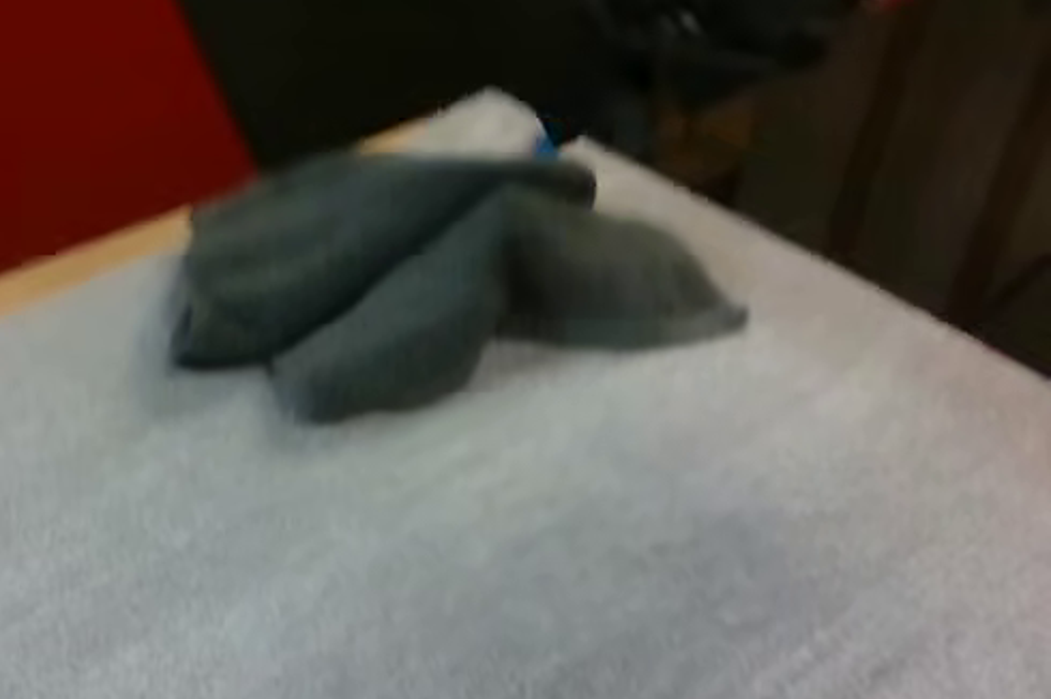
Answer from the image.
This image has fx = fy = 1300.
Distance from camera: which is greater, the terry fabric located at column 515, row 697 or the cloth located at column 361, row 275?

the cloth

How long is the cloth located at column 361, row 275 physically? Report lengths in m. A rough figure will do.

0.23 m

